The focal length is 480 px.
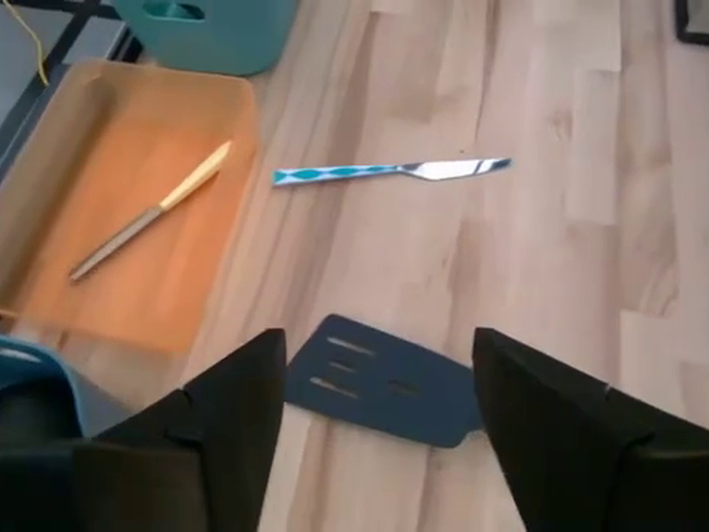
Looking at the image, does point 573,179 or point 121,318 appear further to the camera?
point 573,179

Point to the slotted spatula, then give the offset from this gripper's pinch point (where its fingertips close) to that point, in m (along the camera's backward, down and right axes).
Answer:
(381, 380), offset (-0.260, 0.068, 0.015)

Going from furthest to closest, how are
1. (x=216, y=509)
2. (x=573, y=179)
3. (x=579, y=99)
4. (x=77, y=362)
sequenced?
1. (x=579, y=99)
2. (x=573, y=179)
3. (x=77, y=362)
4. (x=216, y=509)

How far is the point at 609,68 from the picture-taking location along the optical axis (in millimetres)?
511

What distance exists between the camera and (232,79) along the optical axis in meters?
0.430

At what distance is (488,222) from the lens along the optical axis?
43.9 centimetres

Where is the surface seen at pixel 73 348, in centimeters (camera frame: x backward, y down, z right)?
(-39.9, 7.0, -24.2)

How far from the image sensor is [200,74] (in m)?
0.438

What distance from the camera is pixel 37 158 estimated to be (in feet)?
1.390

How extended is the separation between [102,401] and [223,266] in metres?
0.153

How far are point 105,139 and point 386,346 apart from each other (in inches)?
14.18

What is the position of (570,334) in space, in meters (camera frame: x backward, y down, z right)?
(-0.395, 0.056, 0.177)

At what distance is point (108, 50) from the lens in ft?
1.684

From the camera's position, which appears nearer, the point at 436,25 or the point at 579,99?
the point at 579,99

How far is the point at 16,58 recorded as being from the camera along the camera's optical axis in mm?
1720

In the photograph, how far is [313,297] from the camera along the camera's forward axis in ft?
1.356

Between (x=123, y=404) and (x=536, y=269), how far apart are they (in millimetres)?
363

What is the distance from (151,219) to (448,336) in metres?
0.291
